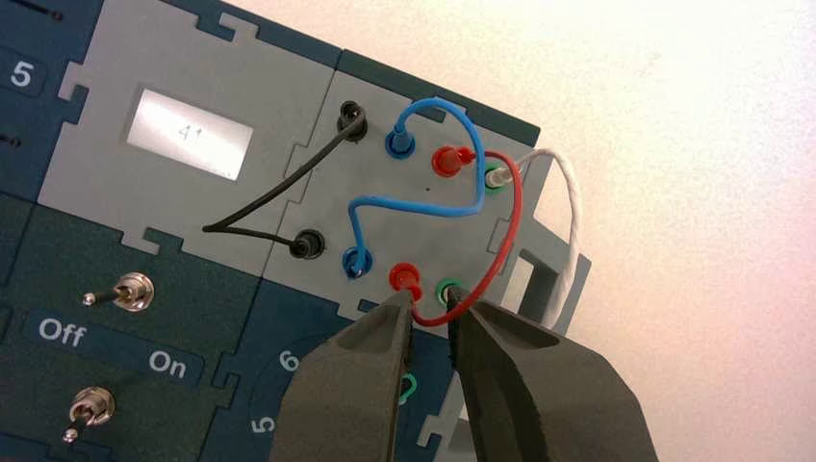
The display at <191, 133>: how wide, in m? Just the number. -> 0.025
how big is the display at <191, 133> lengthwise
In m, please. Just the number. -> 0.052
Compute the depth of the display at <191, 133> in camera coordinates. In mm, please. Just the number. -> 184
